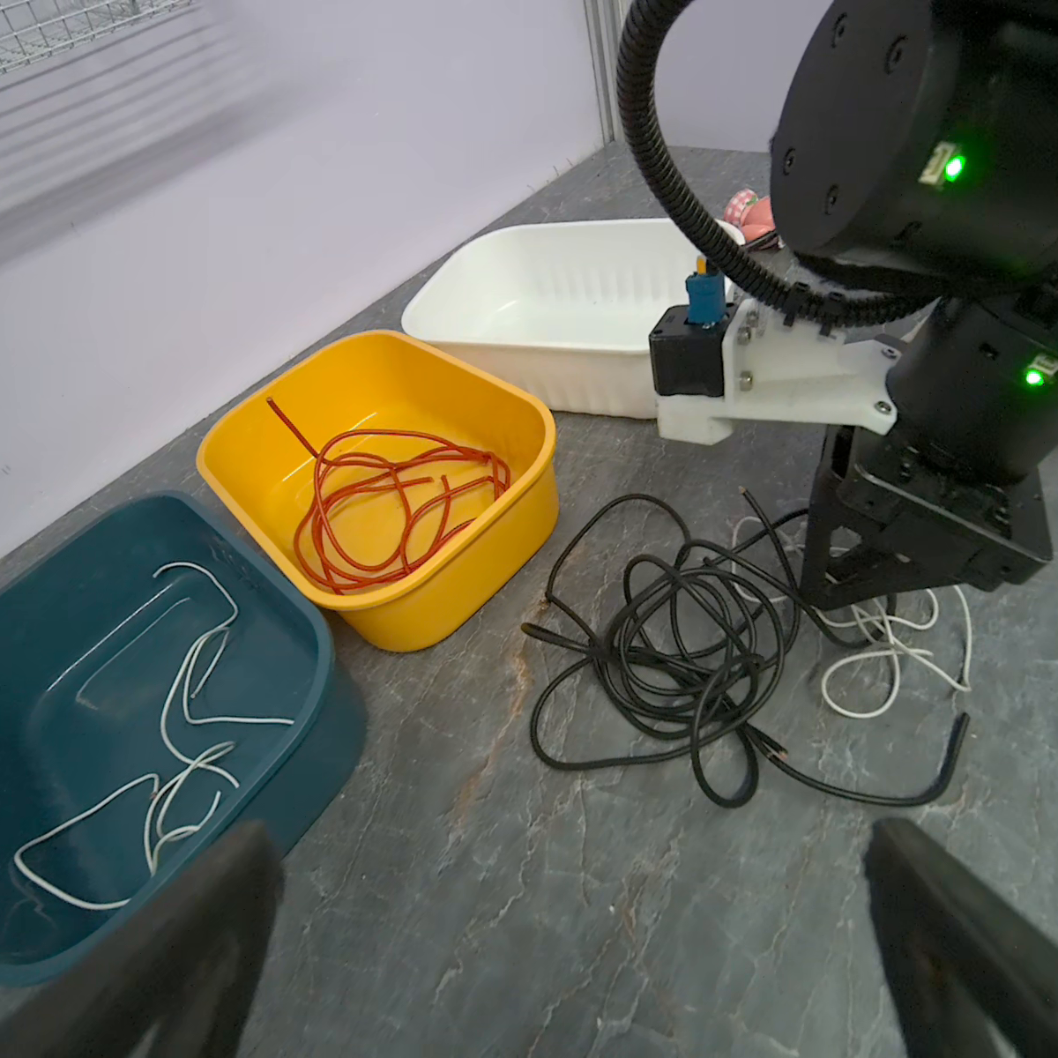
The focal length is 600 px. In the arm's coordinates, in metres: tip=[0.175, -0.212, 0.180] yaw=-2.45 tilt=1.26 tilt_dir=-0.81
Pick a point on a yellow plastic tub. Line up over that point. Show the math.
Yellow plastic tub: pixel (374, 380)
Where the gripper would land: (655, 1026)
Offset right in the image ~ -0.171 m
Offset up in the image ~ 0.380 m
Image right, in the arm's axes = (cos(yaw), sin(yaw)) = (cos(-2.45), sin(-2.45)) = (-0.770, -0.638)
Image up, in the arm's axes = (-sin(yaw), cos(yaw)) = (0.638, -0.770)
Move = offset right * image right + offset up * image up = -0.171 * (-0.770, -0.638) + 0.380 * (0.638, -0.770) = (0.374, -0.184) m
New position = tip + move = (0.175, -0.212) + (0.374, -0.184) = (0.549, -0.396) m
Length of the move = sqrt(0.374**2 + (-0.184)**2) = 0.417 m
Lined up already (within 0.02 m)? 0.417 >= 0.02, so no
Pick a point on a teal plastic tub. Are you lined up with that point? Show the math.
Teal plastic tub: pixel (39, 692)
Where the gripper would land: (655, 1026)
Offset right in the image ~ -0.356 m
Offset up in the image ~ 0.163 m
Image right, in the arm's axes = (cos(yaw), sin(yaw)) = (cos(-2.45), sin(-2.45)) = (-0.770, -0.638)
Image up, in the arm's axes = (-sin(yaw), cos(yaw)) = (0.638, -0.770)
Move = offset right * image right + offset up * image up = -0.356 * (-0.770, -0.638) + 0.163 * (0.638, -0.770) = (0.378, 0.102) m
New position = tip + move = (0.175, -0.212) + (0.378, 0.102) = (0.553, -0.110) m
Length of the move = sqrt(0.378**2 + 0.102**2) = 0.392 m
Lined up (within 0.02 m)? 0.392 >= 0.02, so no
